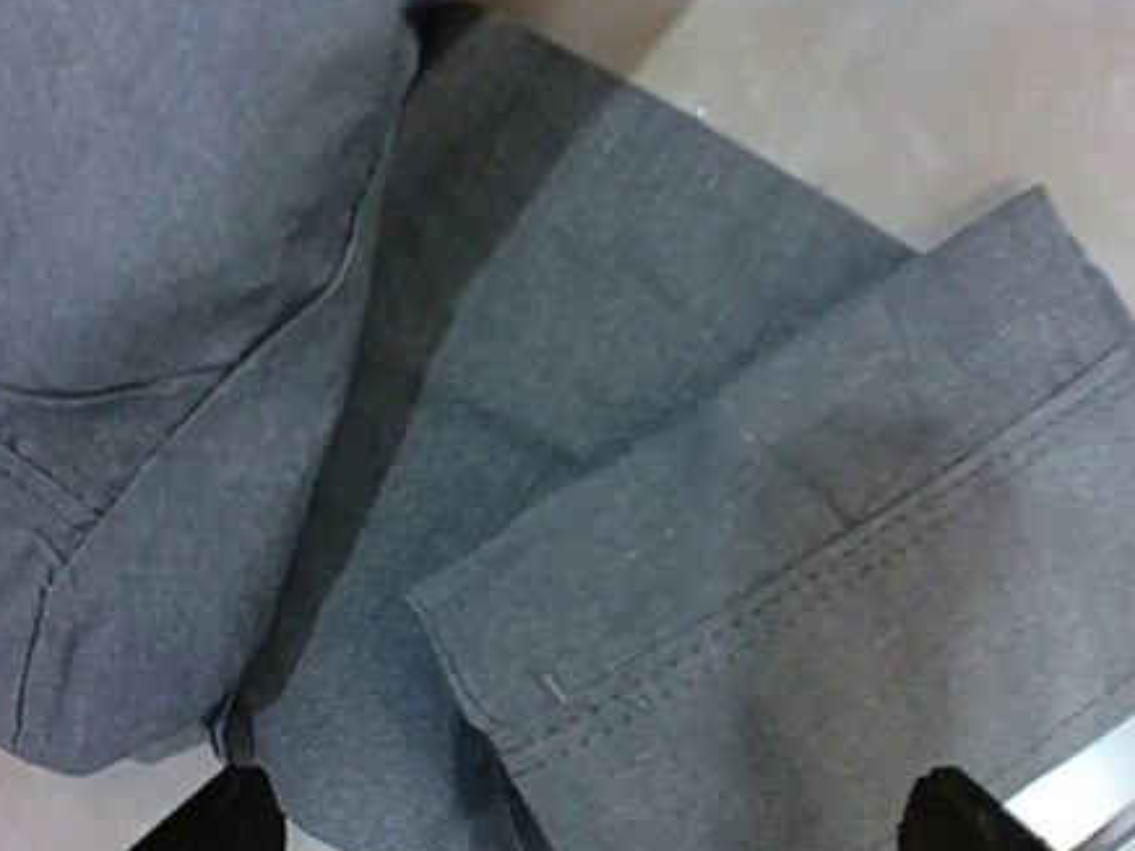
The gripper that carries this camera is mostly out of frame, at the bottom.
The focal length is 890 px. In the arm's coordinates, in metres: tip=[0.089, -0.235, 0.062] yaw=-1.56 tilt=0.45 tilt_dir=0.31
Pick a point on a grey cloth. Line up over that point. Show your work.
Grey cloth: pixel (87, 37)
Where the gripper would land: (618, 734)
Offset right in the image ~ -0.106 m
Offset up in the image ~ 0.117 m
Image right, in the arm's axes = (cos(yaw), sin(yaw)) = (cos(-1.56), sin(-1.56)) = (0.011, -1.000)
Image up, in the arm's axes = (-sin(yaw), cos(yaw)) = (1.000, 0.011)
Move = offset right * image right + offset up * image up = -0.106 * (0.011, -1.000) + 0.117 * (1.000, 0.011) = (0.116, 0.107) m
New position = tip + move = (0.089, -0.235) + (0.116, 0.107) = (0.205, -0.128) m
Distance to move = sqrt(0.116**2 + 0.107**2) = 0.158 m
Lined up before the move (within 0.02 m)? 0.158 >= 0.02, so no
